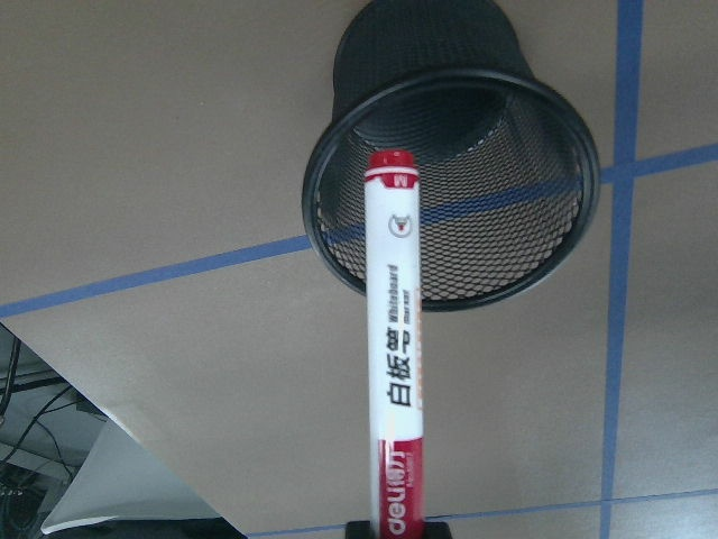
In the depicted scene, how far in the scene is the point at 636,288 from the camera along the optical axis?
0.318 m

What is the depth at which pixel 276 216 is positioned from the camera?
11.56 inches

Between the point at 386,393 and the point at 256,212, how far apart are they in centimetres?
18.9

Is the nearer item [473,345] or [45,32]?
[45,32]

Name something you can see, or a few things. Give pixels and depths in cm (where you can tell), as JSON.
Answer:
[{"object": "black mesh cup", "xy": [449, 185]}, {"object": "red pen", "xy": [393, 338], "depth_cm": 12.6}]

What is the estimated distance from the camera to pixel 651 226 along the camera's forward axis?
0.287 m

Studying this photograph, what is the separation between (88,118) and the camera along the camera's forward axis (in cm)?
25.8

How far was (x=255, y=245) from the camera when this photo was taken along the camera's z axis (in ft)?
1.015

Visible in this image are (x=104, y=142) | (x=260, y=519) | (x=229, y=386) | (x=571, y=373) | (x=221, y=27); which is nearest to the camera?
(x=221, y=27)

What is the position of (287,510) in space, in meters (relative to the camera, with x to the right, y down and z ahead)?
(-0.076, 0.255, 0.556)

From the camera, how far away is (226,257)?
1.040ft

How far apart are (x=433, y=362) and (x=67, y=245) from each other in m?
0.252

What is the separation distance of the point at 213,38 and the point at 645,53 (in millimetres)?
188

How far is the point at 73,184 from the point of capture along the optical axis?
28.5 centimetres

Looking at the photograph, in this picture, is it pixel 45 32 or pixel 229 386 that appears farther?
pixel 229 386

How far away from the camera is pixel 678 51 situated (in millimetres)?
223

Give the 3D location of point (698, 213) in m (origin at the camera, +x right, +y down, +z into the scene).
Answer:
(0.183, -0.031, 0.279)

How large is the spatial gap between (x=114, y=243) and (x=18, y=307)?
0.345 ft
